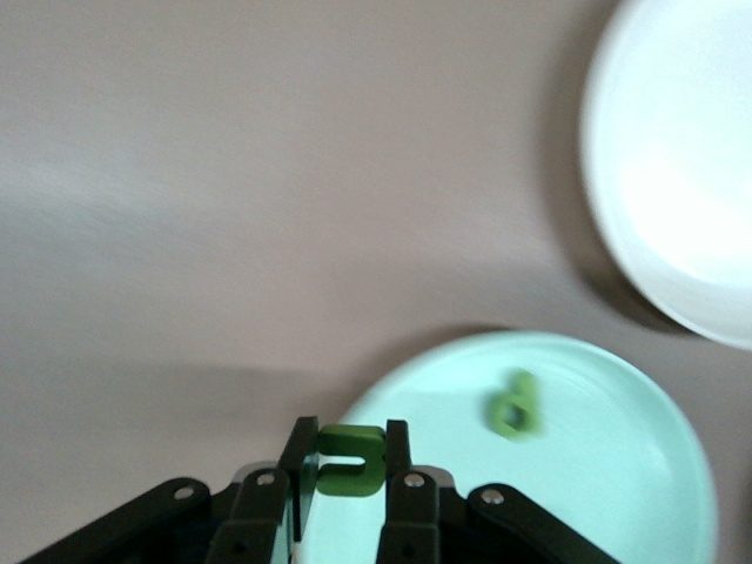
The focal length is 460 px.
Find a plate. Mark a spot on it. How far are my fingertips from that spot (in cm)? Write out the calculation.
Where the fingertips would meet: at (351, 459), depth ≈ 16.4 cm
Plate: at (615, 463), depth ≈ 22.7 cm
Forward = object depth - fingertip depth = 22.7 - 16.4 = 6.3 cm
Right of the fingertips ≈ 12.9 cm
Down from the fingertips ≈ 2.6 cm
Total distance = √(forward² + right² + down²) = √(6.3² + 12.9² + 2.6²) = 14.6 cm
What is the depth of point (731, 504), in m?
0.242
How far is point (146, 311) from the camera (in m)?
0.208
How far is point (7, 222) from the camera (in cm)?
20.0
